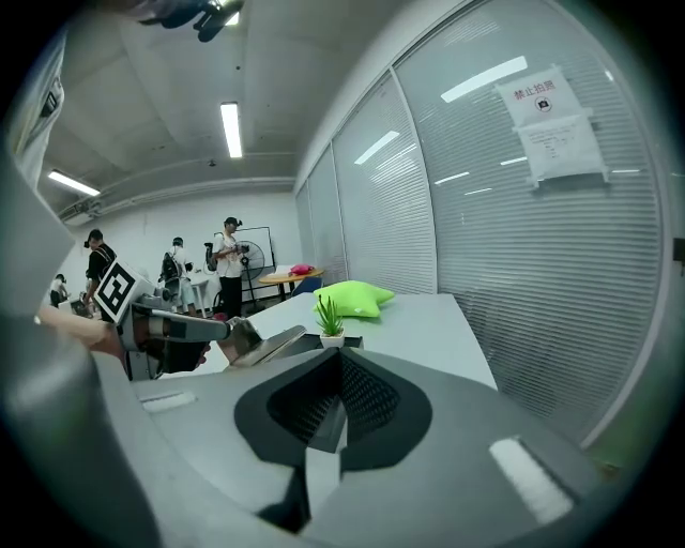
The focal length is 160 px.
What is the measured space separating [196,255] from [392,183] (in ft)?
12.503

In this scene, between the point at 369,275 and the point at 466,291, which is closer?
the point at 466,291

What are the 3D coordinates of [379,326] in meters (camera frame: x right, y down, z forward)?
(0.135, 0.207, 0.568)

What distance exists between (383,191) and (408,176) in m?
0.241

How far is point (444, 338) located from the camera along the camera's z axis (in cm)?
42.0

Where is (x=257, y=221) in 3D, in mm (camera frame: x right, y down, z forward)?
(-1850, -1082, 3195)

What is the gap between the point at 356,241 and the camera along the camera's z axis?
1.524m

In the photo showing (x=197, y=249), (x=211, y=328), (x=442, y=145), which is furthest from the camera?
(x=197, y=249)

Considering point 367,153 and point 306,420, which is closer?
point 306,420

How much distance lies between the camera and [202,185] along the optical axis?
233.7 cm

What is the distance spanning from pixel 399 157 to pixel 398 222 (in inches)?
16.85

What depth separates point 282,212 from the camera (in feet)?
11.168

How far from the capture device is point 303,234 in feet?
10.559

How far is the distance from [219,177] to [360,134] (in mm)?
3106

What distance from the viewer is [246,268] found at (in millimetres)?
2838

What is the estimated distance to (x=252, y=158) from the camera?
2.706 m

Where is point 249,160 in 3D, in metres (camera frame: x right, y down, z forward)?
(-1.968, -2.356, 2.761)

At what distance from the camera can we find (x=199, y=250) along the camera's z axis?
8.938ft

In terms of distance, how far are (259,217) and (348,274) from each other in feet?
8.675

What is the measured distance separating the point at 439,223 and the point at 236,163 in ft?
12.740

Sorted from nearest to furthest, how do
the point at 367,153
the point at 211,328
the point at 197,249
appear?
the point at 211,328
the point at 367,153
the point at 197,249

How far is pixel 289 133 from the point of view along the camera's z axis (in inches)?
99.77

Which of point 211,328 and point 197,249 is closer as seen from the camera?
point 211,328
